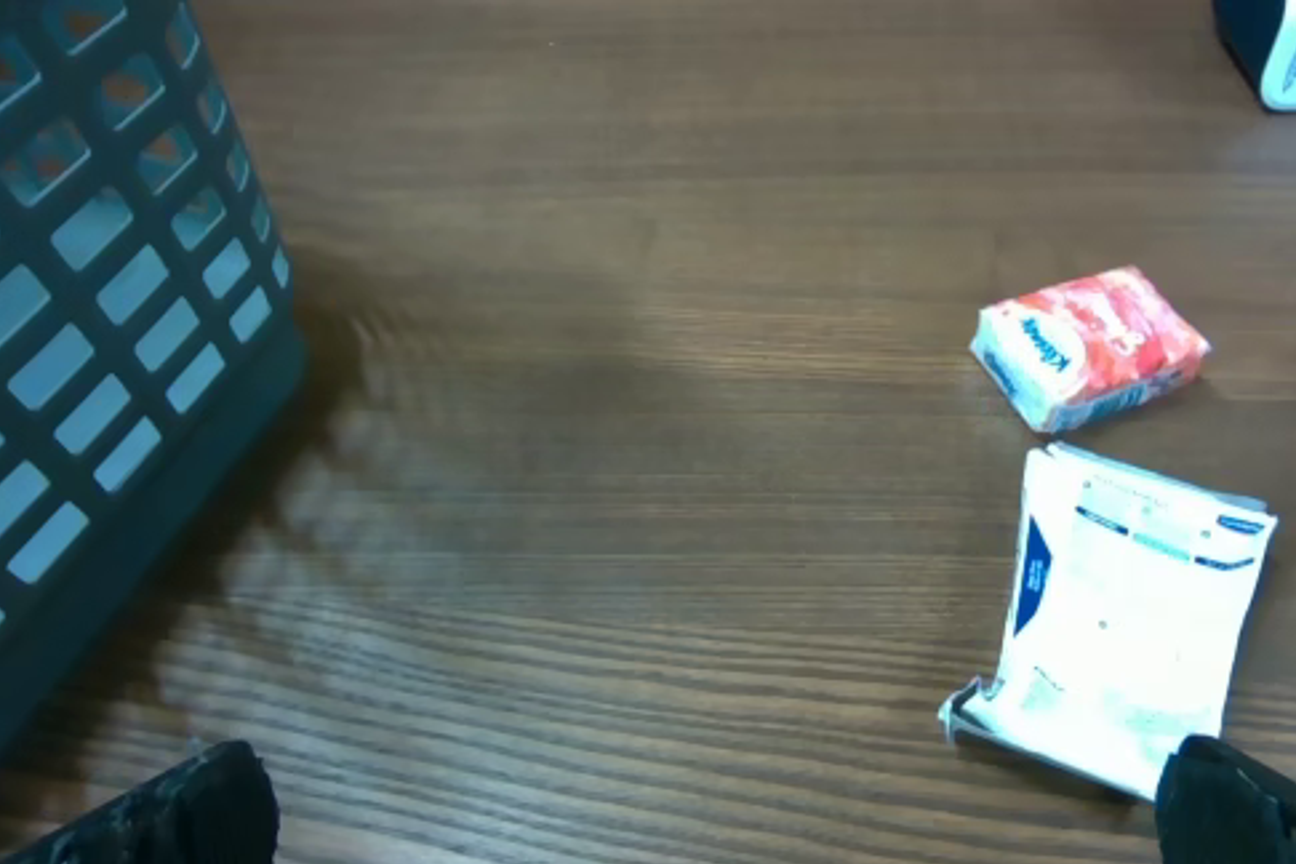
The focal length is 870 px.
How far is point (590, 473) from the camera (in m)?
0.338
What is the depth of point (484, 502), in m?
0.332
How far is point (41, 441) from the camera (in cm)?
25.5
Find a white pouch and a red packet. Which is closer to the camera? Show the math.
White pouch: at (1118, 614), depth ≈ 27.2 cm
Red packet: at (1092, 350), depth ≈ 32.5 cm
Comparison: 27.2 < 32.5
Closer: white pouch
